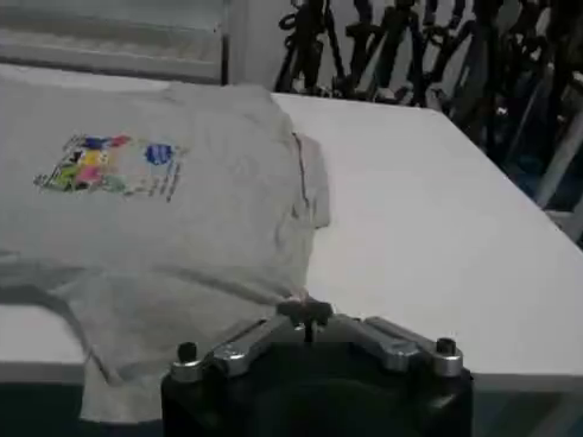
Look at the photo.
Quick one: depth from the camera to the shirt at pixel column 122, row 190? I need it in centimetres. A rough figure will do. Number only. 43
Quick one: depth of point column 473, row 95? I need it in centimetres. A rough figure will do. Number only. 125
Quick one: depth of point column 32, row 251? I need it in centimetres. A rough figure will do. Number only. 34
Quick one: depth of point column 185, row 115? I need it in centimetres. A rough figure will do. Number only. 62
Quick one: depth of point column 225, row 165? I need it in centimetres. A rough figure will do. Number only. 50
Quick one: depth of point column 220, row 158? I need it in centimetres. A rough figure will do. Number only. 51
